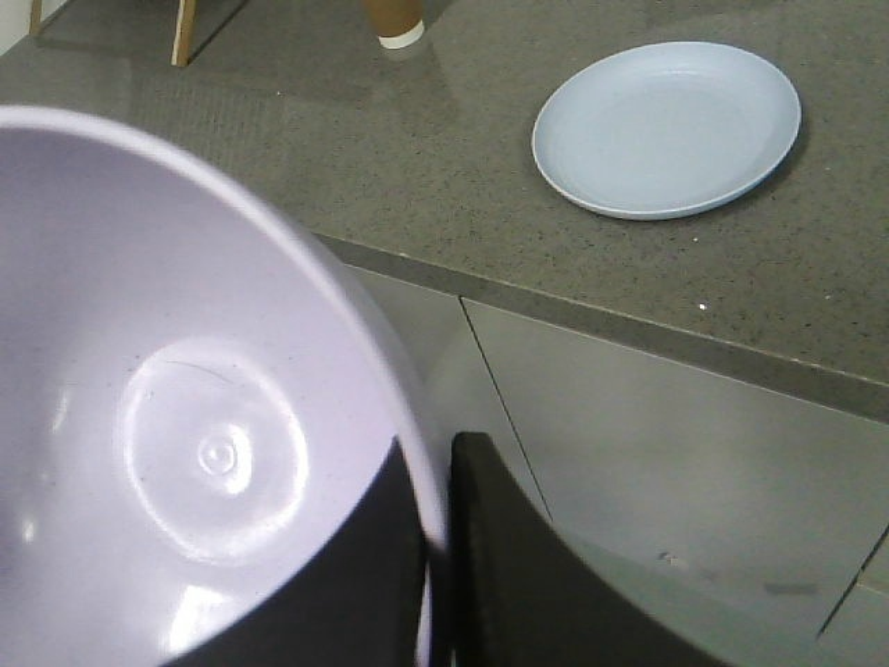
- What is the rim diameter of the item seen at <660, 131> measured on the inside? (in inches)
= 8.1
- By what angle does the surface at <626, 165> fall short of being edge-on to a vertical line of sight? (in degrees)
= 89
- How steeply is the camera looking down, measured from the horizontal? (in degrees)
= 51
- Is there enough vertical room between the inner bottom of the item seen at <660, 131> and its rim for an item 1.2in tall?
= no
